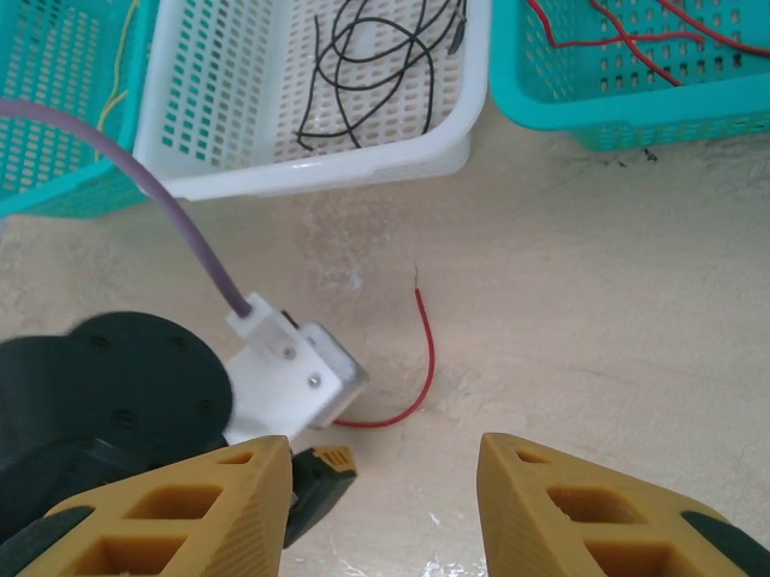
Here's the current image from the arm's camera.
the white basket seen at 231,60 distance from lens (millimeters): 413
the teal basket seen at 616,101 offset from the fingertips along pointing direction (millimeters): 153
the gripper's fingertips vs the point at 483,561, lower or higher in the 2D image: higher
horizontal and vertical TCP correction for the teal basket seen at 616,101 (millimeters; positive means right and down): 100, -52
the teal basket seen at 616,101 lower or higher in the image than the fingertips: higher
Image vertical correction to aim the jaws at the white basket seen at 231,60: up
